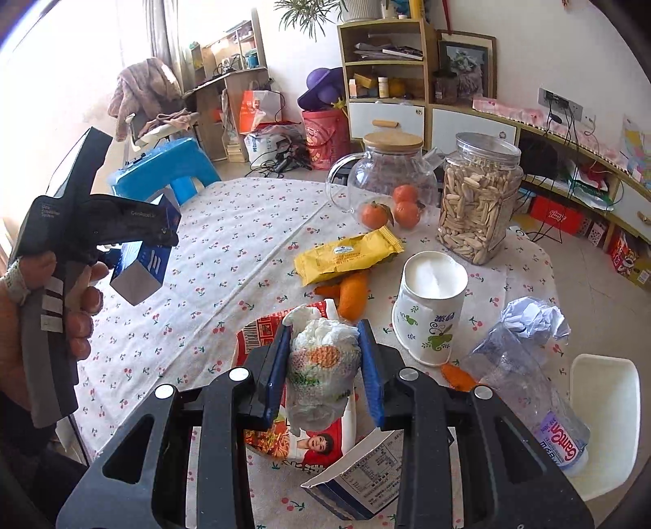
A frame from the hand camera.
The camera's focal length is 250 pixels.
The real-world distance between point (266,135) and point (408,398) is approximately 170.3 cm.
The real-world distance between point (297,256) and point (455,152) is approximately 24.2 cm.
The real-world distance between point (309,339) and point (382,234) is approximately 24.2 cm.
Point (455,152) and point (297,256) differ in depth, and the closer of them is point (455,152).
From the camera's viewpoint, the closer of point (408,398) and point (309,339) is point (408,398).
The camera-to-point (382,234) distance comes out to 32.0 cm.
